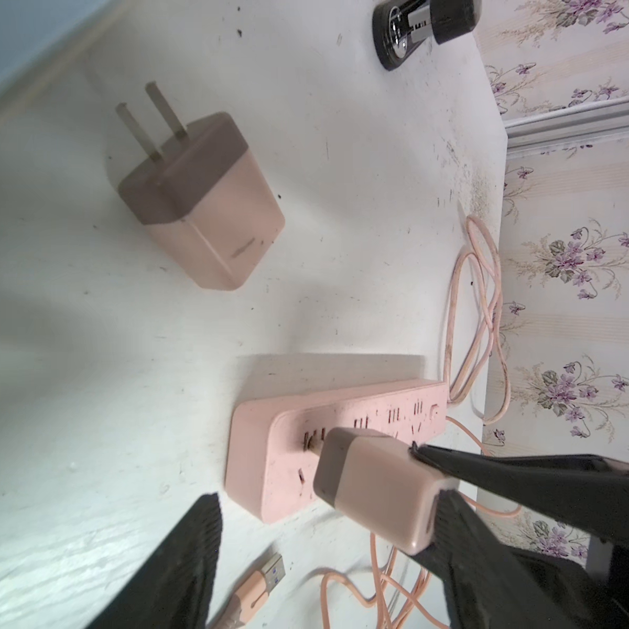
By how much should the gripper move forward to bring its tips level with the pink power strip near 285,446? 4.8 centimeters
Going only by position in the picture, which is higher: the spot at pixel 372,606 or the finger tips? the finger tips
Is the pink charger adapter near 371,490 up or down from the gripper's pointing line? down
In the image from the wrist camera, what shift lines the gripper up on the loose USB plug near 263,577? 3.3 centimeters to the left and 10.2 centimeters down
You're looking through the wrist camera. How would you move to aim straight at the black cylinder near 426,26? 6.3 centimeters to the right and 13.8 centimeters up
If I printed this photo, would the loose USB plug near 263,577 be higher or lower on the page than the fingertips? lower
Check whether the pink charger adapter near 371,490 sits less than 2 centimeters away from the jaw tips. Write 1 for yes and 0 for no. 0
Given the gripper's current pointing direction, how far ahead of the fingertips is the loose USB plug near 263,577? 3.8 centimeters
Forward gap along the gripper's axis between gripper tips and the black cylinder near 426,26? 22.0 centimeters
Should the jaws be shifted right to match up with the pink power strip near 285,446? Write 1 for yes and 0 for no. 0
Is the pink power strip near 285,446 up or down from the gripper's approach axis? down
